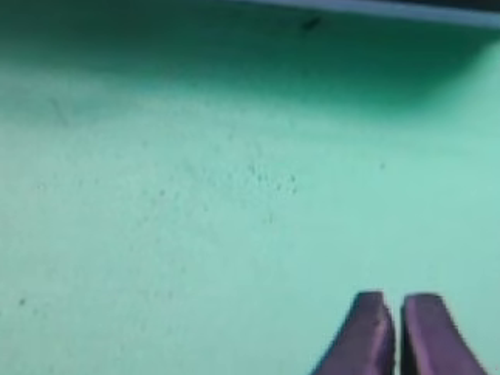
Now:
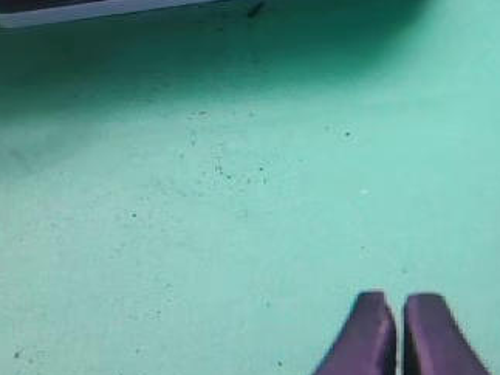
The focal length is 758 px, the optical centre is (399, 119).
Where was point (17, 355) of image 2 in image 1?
[22, 302]
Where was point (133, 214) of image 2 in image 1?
[161, 192]
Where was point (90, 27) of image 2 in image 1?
out of view
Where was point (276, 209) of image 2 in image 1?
[301, 222]
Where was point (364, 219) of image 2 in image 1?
[385, 252]
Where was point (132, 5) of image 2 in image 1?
out of view
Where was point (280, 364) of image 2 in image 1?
out of view
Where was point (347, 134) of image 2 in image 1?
[382, 165]
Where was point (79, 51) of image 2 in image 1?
[134, 21]
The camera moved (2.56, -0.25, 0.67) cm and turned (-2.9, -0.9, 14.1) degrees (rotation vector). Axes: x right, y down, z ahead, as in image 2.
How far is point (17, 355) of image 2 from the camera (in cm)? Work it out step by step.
Match in image 1: (22, 302)
Lens distortion: small
With the camera's turn undone = (22, 302) rotated by (2.9, 0.9, -14.1) degrees = (92, 344)
Disparity in x = 92 − 17 = 75 px
Pixels from centre = 92 − 399 = -307 px
Depth = (focal length × move right − pixels from centre × move ahead) ÷ disparity = (758 × 2.56 − (-307) × 0.67) ÷ 75 = (1940.48 − (-205.69)) ÷ 75 = 2146.17 ÷ 75 = 28.6 cm
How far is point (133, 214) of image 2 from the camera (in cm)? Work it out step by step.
Match in image 1: (161, 192)
Lens distortion: small
With the camera's turn undone = (161, 192) rotated by (2.9, 0.9, -14.1) degrees = (195, 207)
Disparity in x = 195 − 133 = 62 px
Pixels from centre = 195 − 399 = -204 px
Depth = (focal length × move right − pixels from centre × move ahead) ÷ disparity = (758 × 2.56 − (-204) × 0.67) ÷ 62 = (1940.48 − (-136.68)) ÷ 62 = 2077.16 ÷ 62 = 33.5 cm
